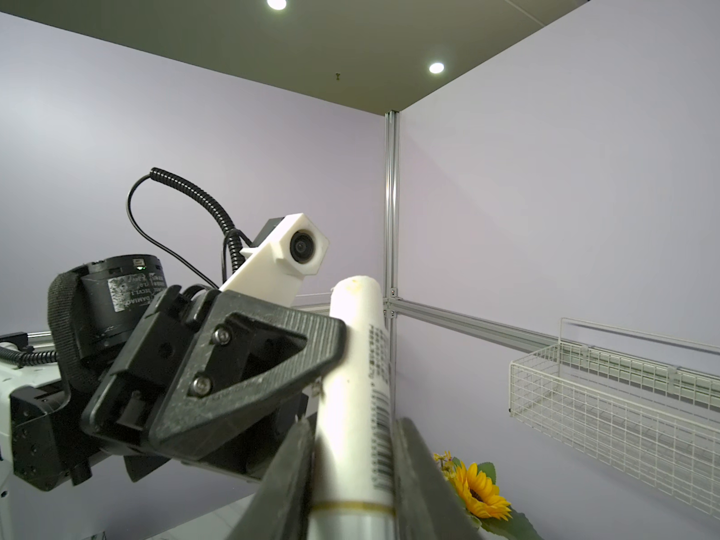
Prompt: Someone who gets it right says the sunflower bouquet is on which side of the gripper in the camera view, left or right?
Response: right

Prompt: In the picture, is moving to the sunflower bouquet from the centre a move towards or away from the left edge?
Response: away from

